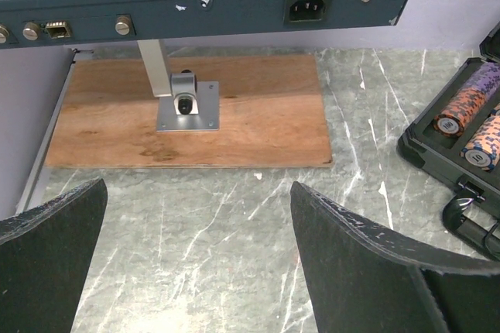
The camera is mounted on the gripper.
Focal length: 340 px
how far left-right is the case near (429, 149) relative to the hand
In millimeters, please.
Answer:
right: 300 mm
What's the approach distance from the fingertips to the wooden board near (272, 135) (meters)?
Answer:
about 0.264 m
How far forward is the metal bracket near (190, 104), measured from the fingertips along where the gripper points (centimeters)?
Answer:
about 29.2 cm
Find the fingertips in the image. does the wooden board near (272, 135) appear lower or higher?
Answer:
higher
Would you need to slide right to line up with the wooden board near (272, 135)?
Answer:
yes
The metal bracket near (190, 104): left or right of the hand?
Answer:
left
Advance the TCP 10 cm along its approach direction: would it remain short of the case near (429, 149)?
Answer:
yes
